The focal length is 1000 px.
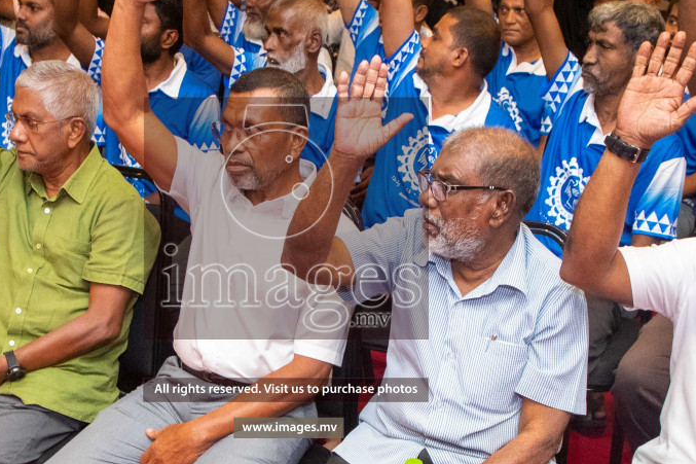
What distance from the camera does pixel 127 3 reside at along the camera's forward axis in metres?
2.37

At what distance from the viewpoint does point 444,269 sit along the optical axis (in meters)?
2.17

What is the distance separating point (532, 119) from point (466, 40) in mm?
795

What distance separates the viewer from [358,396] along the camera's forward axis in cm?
254

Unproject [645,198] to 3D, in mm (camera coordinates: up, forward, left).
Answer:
(95, 2927, -844)

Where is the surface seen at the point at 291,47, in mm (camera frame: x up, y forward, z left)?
(684, 3759, 214)

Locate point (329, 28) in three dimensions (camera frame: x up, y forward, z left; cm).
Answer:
(93, 465, 9)

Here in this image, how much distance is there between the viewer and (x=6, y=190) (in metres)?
2.59

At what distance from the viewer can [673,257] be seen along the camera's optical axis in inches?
80.5

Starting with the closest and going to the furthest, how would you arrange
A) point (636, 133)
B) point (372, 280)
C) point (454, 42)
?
point (636, 133) → point (372, 280) → point (454, 42)

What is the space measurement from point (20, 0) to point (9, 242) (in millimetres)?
1574

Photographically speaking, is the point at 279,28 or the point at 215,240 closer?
the point at 215,240

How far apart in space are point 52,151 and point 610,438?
2.03 m

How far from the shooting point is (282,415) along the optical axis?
2.32m

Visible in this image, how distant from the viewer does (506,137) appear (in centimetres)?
210

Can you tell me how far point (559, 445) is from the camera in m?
2.11

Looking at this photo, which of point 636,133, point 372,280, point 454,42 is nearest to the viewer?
point 636,133

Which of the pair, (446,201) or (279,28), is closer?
(446,201)

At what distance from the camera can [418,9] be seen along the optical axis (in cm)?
446

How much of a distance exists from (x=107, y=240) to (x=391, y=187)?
47.9 inches

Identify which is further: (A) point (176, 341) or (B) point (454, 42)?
(B) point (454, 42)

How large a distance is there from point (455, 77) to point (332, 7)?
2306 mm

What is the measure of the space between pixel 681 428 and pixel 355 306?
76cm
